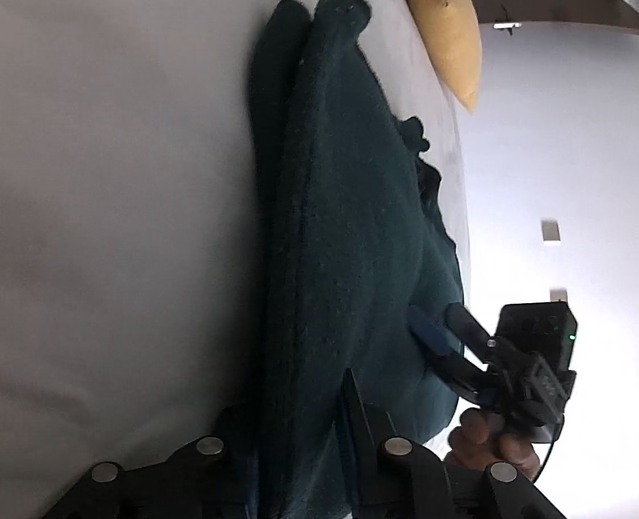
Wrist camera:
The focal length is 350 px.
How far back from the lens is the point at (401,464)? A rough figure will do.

7 cm.

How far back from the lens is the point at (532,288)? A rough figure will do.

159 cm.

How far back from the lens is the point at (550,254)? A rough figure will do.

158 cm.

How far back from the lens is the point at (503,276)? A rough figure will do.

169 cm.

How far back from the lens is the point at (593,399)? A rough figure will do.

126 cm.

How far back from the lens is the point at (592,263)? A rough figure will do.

144 cm.

